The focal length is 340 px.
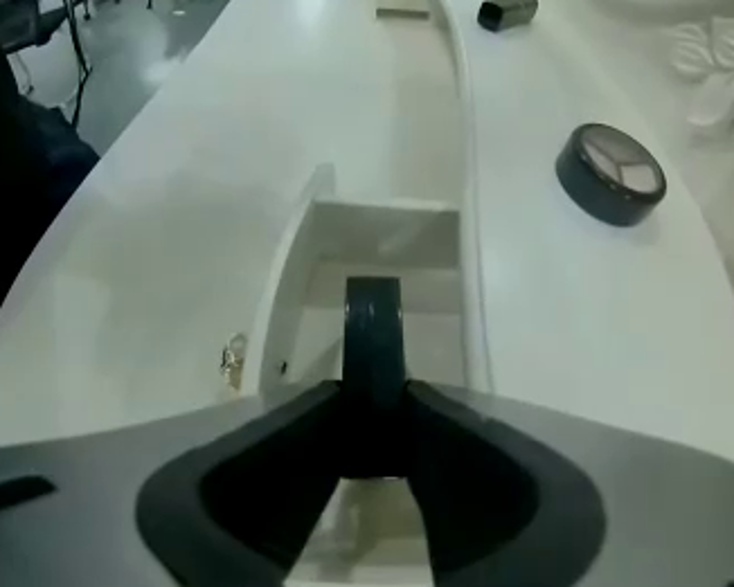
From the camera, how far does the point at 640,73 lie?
155mm

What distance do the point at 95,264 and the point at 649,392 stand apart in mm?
287

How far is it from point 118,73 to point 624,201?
1812mm

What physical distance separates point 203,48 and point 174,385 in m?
0.359

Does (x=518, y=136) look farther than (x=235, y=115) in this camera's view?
No

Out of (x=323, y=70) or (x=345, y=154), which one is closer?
(x=345, y=154)

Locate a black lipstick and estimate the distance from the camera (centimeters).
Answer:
(503, 12), 18.4 centimeters

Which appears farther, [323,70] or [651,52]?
[323,70]

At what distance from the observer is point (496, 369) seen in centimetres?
10.2

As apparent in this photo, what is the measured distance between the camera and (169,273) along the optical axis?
188 mm

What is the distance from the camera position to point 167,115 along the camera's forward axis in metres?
0.246

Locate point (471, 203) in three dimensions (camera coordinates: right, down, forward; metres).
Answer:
(0.042, -0.035, 0.128)

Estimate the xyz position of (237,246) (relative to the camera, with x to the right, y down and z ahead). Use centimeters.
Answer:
(-7.9, -2.7, 19.9)

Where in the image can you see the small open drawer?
(300, 262)

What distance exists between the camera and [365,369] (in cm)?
11.5

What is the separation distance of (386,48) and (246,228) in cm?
27.7

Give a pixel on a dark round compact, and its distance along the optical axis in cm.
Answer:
(611, 176), 11.4 cm

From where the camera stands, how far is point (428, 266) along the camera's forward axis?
184mm

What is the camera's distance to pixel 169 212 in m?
0.205

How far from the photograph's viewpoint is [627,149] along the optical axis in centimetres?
12.2
